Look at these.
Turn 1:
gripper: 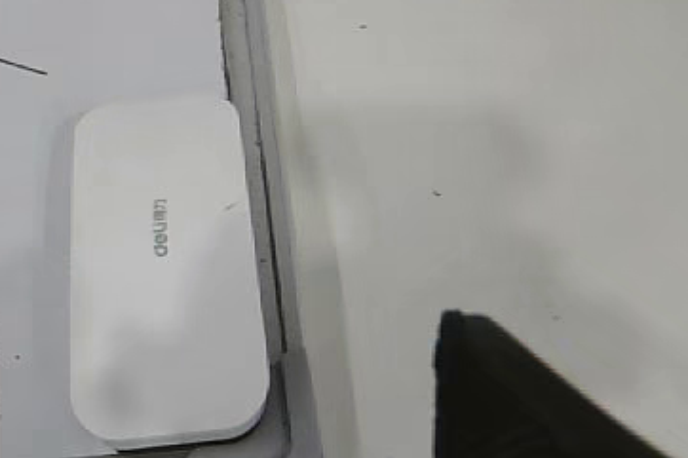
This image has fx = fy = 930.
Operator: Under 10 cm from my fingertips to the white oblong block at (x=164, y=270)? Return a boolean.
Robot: False
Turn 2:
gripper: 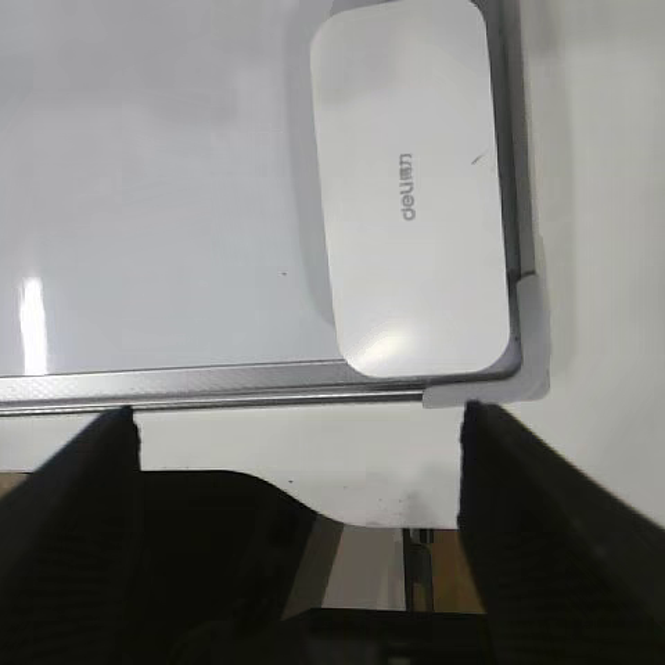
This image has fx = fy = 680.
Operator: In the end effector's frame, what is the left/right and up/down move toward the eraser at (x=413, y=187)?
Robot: 4.5 cm to the right / 1.2 cm up
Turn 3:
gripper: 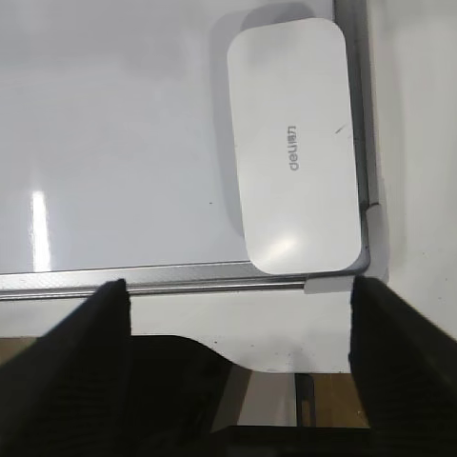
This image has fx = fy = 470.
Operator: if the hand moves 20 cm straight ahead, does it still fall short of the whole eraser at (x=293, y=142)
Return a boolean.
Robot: False
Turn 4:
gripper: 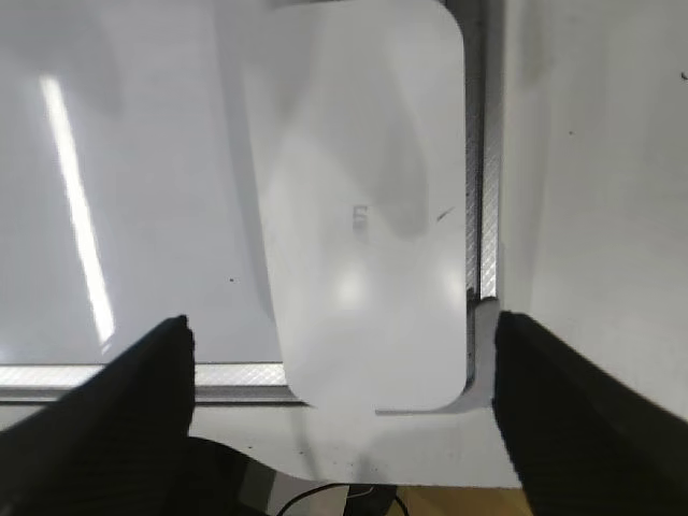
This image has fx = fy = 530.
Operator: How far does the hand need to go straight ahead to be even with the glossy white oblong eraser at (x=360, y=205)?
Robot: About 5.0 cm
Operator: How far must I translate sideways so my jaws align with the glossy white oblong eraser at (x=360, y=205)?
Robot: 0.7 cm to the right
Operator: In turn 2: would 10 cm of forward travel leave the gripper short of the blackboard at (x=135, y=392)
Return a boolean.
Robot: True
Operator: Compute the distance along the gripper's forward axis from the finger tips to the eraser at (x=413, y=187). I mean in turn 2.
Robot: About 13.8 cm
